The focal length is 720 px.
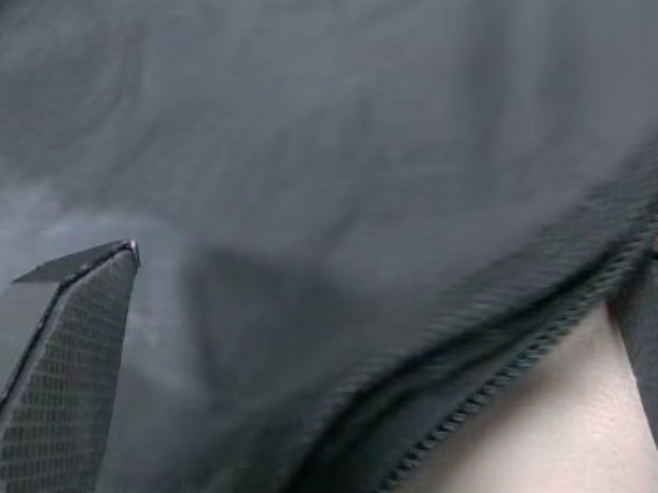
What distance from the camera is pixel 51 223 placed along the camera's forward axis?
0.440 feet

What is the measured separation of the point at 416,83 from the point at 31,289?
0.234 ft

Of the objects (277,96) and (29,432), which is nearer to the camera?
(29,432)

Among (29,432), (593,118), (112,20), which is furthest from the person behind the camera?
(112,20)

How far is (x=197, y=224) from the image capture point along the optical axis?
0.408 feet

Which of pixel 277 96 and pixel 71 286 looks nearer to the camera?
pixel 71 286

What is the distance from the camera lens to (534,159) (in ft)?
0.353

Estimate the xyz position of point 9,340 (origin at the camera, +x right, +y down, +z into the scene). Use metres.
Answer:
(-0.032, 0.009, 0.071)

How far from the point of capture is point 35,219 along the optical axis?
0.444 feet

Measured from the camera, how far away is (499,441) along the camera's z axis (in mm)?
100

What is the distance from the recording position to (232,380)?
110 millimetres

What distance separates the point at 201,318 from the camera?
0.117 meters

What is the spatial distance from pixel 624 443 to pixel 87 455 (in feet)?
0.233

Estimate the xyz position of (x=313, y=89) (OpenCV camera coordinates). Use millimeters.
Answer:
(-3, -28, 127)

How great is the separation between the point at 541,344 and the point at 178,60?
3.47 inches

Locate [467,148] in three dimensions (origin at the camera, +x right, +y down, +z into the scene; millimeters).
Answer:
(22, -15, 113)

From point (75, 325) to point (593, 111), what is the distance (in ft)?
0.259

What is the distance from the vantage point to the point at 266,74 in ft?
0.430

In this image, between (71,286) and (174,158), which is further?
(174,158)

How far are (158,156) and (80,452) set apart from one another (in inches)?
2.57

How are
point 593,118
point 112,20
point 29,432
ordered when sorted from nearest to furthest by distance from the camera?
1. point 29,432
2. point 593,118
3. point 112,20

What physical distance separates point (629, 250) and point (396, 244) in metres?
0.033

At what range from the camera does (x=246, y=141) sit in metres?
0.127
